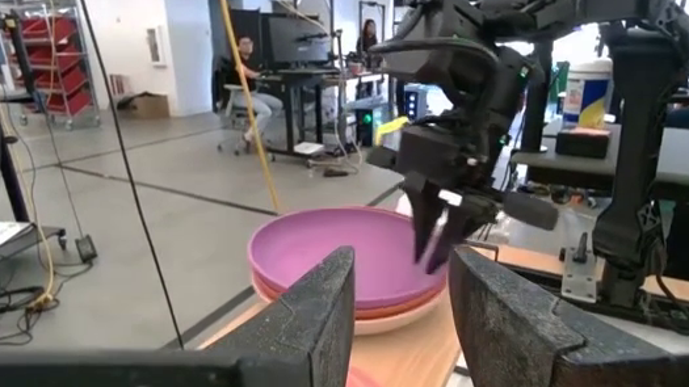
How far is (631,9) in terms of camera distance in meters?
0.420

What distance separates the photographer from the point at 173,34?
5.757 m

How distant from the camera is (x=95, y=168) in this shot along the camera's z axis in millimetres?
4230

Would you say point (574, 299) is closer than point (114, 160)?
Yes

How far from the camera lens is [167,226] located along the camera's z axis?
297.0 centimetres

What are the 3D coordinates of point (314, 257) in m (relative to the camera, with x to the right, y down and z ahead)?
(-0.032, 0.068, 0.453)

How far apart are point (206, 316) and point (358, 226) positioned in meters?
1.764

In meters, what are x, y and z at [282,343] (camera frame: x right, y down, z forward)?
(-0.009, 0.021, 0.061)

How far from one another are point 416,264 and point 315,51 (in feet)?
13.415

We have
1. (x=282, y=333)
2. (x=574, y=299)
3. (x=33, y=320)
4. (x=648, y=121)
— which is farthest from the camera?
(x=33, y=320)

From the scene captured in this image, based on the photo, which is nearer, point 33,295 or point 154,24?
point 33,295

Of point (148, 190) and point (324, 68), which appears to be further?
point (324, 68)

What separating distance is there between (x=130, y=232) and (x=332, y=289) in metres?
3.154

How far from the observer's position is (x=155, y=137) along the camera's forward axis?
539.2 centimetres

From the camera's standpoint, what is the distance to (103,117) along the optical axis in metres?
6.210

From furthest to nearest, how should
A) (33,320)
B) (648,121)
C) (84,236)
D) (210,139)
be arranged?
(210,139) → (84,236) → (33,320) → (648,121)

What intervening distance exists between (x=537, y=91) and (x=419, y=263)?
752 mm

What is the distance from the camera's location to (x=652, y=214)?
599 millimetres

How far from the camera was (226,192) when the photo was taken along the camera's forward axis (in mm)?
3597

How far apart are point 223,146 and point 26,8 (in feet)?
11.068

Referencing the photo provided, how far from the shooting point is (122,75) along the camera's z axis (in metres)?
6.113

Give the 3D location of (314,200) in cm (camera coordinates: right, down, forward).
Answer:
(-23.7, 5.3, 341.4)

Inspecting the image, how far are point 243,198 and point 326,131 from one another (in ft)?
4.899
